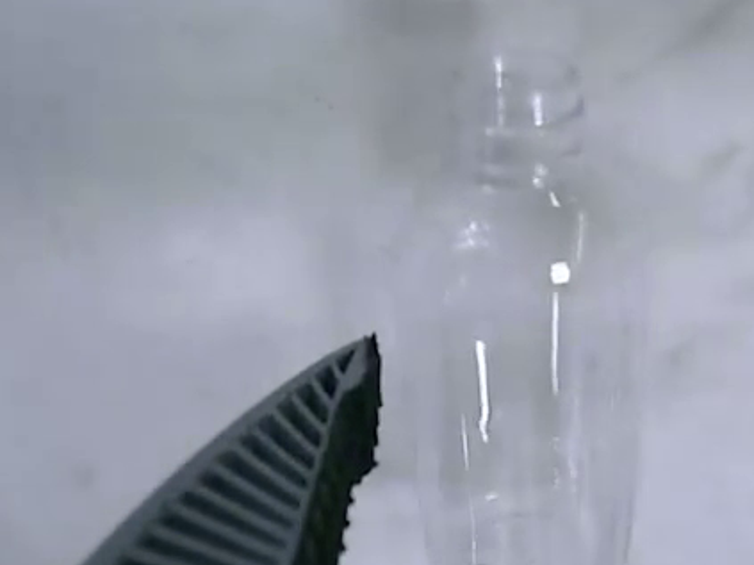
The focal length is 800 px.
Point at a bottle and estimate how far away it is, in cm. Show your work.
Location: (519, 305)
Edges: (416, 359), (632, 355)
Size in the image = sqrt((632 - 416)**2 + (359 - 355)**2) = 216 px
Real size ~ 4.5 cm
Depth = focal length * real size / size in the image = 800 * 4.5 / 216 = 16.7 cm
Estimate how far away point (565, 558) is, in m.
0.198
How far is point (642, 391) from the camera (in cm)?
17.3
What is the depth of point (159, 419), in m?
0.177
